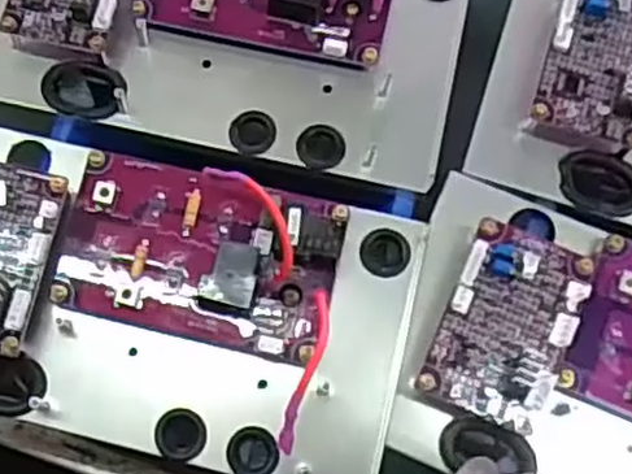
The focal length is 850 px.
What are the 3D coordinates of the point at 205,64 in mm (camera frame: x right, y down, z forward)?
(-62, -95, 473)

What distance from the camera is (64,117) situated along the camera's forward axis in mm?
463

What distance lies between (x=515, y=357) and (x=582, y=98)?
13.9 cm

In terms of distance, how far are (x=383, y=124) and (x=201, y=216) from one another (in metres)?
0.113

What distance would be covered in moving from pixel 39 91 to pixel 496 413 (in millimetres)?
297

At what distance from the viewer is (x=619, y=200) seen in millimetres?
476

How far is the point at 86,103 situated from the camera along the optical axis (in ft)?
1.530

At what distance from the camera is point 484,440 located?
0.436 metres

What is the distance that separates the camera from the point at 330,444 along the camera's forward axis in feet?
1.389

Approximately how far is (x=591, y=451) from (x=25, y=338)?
11.37 inches

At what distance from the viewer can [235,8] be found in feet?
1.562

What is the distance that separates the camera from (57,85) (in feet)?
1.521

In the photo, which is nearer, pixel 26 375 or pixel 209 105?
pixel 26 375

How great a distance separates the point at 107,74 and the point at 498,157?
21.9 cm

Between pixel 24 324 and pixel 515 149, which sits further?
pixel 515 149

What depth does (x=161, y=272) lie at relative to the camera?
1.395 ft

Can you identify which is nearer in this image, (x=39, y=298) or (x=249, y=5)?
(x=39, y=298)

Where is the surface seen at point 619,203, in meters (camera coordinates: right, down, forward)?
(0.159, -0.017, 0.474)

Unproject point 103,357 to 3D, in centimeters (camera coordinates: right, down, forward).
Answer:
(-10.9, 6.2, 42.6)

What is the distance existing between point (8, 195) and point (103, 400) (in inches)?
4.53

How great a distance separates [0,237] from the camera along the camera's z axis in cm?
40.9
